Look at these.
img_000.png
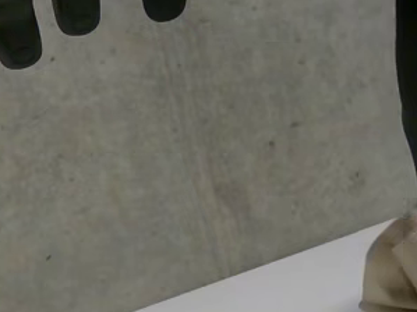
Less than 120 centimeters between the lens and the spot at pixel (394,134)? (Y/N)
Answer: Y.
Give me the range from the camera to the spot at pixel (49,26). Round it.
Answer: Roughly 62 centimeters.
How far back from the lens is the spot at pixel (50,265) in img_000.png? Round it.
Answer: Roughly 64 centimeters.
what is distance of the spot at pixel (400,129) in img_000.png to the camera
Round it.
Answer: Roughly 78 centimeters.
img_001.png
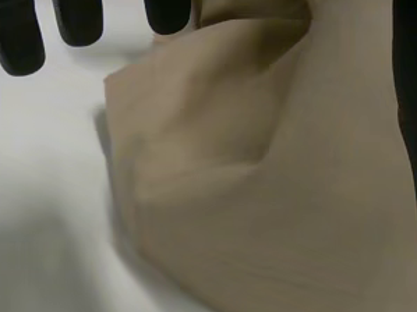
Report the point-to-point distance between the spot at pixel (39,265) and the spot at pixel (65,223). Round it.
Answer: Roughly 4 centimeters.
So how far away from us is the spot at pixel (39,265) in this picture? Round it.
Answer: Roughly 32 centimeters.
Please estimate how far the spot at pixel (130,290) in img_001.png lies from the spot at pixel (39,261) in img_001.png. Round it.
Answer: Roughly 6 centimeters.
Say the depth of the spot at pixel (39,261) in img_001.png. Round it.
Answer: Roughly 33 centimeters.
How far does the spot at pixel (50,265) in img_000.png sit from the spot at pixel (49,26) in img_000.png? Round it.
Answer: Roughly 27 centimeters.
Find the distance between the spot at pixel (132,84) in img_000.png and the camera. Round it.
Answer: Roughly 66 centimeters.
